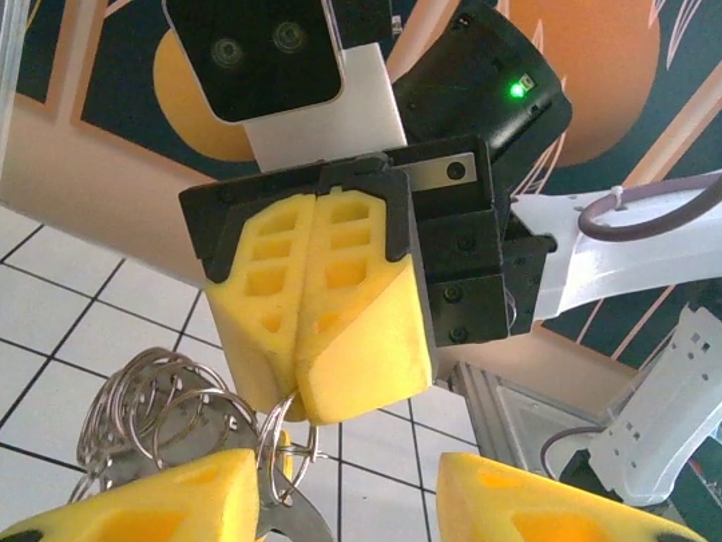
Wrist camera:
Input: Work out how far the spot at pixel (404, 229) is from the camera's viewpoint.
(A) 13 centimeters (B) 20 centimeters
Output: A
Input: Now find how far the spot at pixel (518, 473) is from the spot at pixel (292, 216).
(A) 5 centimeters (B) 9 centimeters
Output: B
Input: What's the difference between how far the spot at pixel (500, 192) is and how far the spot at pixel (292, 216) is from the camera?
(A) 5 centimeters (B) 24 centimeters (C) 11 centimeters
Output: C
Input: Pick the nearer of the spot at pixel (62, 253) and the spot at pixel (518, 473).
(A) the spot at pixel (518, 473) (B) the spot at pixel (62, 253)
Output: A
Input: Give me the direct distance from the spot at pixel (130, 30) to the spot at pixel (404, 229).
(A) 21 centimeters (B) 35 centimeters (C) 61 centimeters (D) 12 centimeters
Output: C
Input: The spot at pixel (452, 162) and the spot at pixel (130, 30): which of them is farther from the lens?
(A) the spot at pixel (130, 30) (B) the spot at pixel (452, 162)
Output: A
